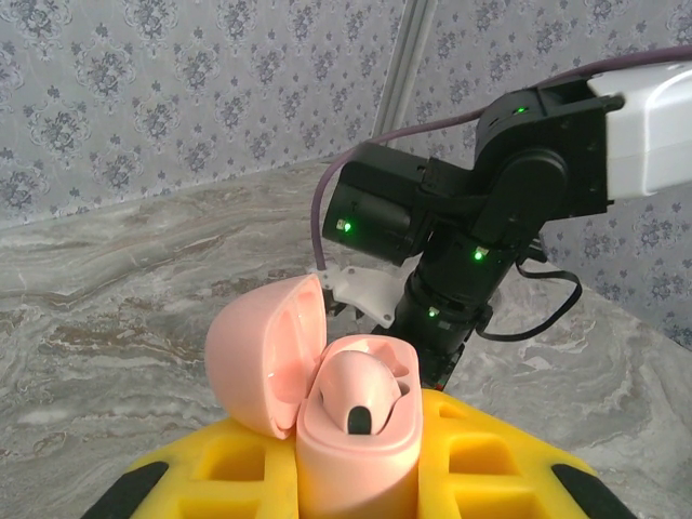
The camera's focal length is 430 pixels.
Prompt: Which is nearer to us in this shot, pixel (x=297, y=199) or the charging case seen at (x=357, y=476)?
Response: charging case seen at (x=357, y=476)

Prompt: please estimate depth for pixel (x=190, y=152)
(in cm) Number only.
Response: 63.6

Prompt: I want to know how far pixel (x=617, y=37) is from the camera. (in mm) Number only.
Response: 603

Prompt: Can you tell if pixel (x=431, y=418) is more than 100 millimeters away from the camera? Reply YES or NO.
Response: NO

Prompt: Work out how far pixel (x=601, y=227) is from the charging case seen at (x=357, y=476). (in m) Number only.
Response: 0.763

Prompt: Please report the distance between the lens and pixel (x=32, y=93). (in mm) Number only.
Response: 460

